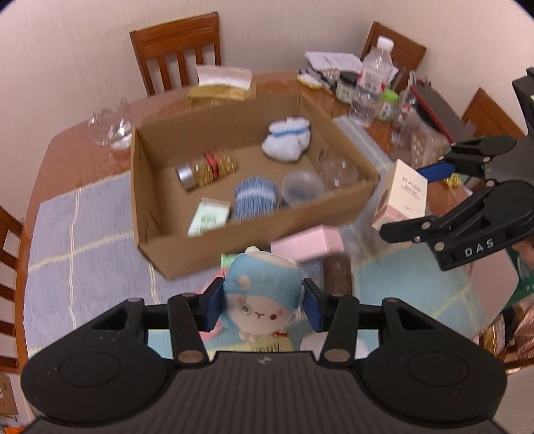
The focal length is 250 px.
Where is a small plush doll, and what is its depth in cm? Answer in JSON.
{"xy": [262, 286], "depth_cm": 12.2}
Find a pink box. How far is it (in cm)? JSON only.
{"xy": [317, 241], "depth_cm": 26.1}
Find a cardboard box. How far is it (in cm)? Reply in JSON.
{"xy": [164, 210], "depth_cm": 35.9}
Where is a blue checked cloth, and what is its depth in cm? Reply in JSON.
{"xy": [86, 261], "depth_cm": 30.6}
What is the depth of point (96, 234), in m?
0.33
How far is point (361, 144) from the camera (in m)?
0.46
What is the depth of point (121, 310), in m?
0.08
